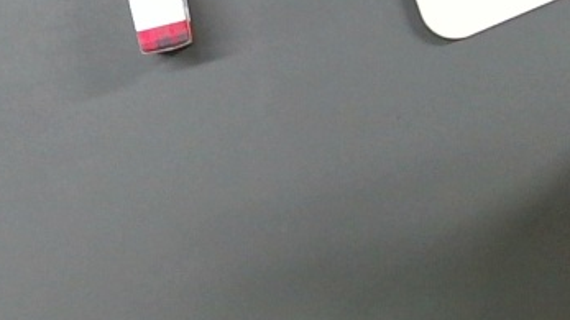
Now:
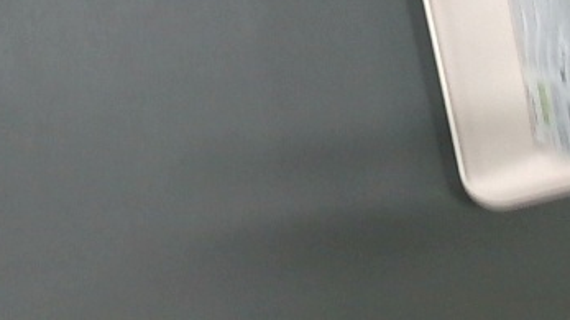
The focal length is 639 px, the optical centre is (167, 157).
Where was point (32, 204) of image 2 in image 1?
[48, 94]
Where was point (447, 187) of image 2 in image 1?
[413, 32]
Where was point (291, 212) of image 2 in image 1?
[280, 70]
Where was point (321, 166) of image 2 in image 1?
[300, 24]
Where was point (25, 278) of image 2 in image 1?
[50, 164]
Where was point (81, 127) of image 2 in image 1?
[85, 17]
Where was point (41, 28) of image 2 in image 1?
out of view
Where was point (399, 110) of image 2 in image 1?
out of view
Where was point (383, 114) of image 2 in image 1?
out of view
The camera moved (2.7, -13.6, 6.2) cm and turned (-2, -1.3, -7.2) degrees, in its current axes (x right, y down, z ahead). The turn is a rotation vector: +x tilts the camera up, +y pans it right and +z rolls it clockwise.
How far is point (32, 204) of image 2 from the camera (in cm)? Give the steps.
In image 1: (48, 94)
Lens distortion: small
Without the rotation = (48, 94) rotated by (2, 1.3, 7.2) degrees = (73, 58)
Shift in y = 58 - 204 = -146 px
Pixels from centre = 58 - 157 = -99 px
Depth = (focal length * move down - pixels from centre * move ahead) / shift = (639 * (-13.6) - (-99) * 6.2) / (-146) = (-8690.4 - (-613.8)) / (-146) = -8076.6 / (-146) = 55.3 cm
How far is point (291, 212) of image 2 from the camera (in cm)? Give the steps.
In image 1: (280, 70)
Lens distortion: small
Without the rotation = (280, 70) rotated by (2, 1.3, 7.2) degrees = (307, 63)
Shift in y = 63 - 212 = -149 px
Pixels from centre = 63 - 157 = -94 px
Depth = (focal length * move down - pixels from centre * move ahead) / shift = (639 * (-13.6) - (-94) * 6.2) / (-149) = (-8690.4 - (-582.8)) / (-149) = -8107.6 / (-149) = 54.4 cm
